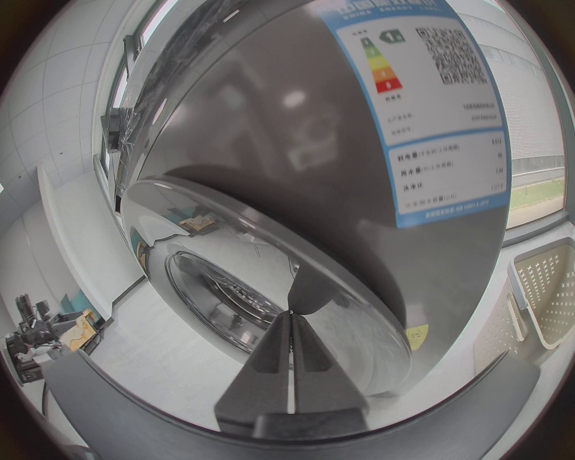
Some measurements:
How far does the surface at (275, 86) lie from the point of view of this shot in metres? Leave out the unit.
=> 0.055
How far is the surface at (248, 88) from me, looking through this camera in metres? Leave out the unit.
=> 0.058
How far apart are the surface at (272, 90) and the surface at (248, 88) in real space, point to point in metres? Leave out the unit.
=> 0.014
Tell me the distance from the viewpoint to the surface at (272, 90). Answer in metres. Leave out the unit.
=> 0.056
